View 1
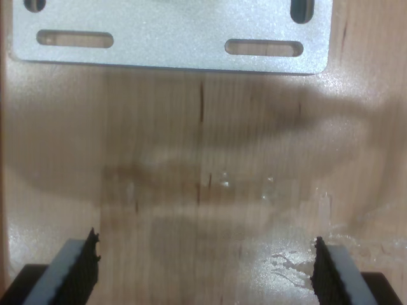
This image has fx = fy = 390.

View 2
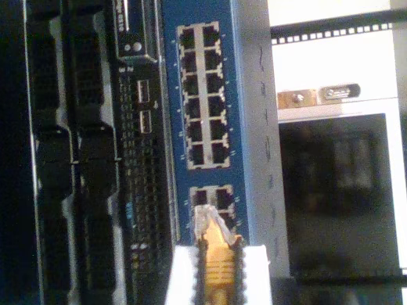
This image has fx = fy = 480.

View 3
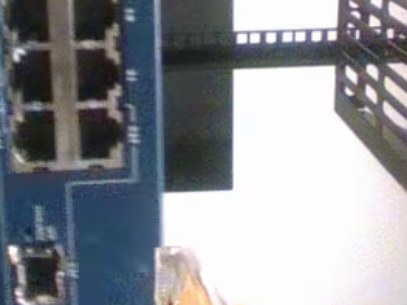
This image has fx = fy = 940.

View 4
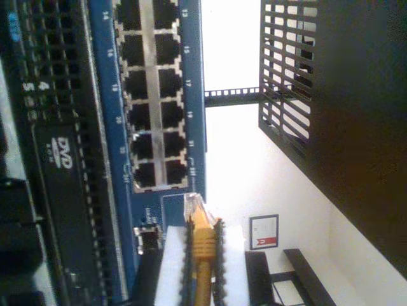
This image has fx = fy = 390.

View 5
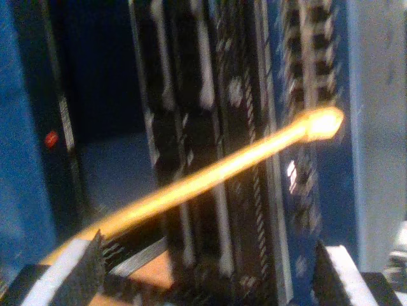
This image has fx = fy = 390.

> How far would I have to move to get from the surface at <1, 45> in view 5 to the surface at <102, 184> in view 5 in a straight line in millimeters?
I'd say 133 mm.
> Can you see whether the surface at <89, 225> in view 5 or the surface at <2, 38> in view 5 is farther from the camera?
Looks like the surface at <89, 225> in view 5.
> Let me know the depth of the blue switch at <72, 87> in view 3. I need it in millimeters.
Around 215 mm.
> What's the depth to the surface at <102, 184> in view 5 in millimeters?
About 334 mm from the camera.
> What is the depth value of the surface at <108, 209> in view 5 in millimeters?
Roughly 342 mm from the viewpoint.
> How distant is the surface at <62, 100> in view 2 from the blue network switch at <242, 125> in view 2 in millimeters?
110 mm
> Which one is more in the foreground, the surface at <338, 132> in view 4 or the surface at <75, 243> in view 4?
Should be the surface at <75, 243> in view 4.
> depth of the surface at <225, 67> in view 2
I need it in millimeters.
286 mm.
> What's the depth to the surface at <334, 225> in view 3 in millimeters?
Somewhere near 4258 mm.
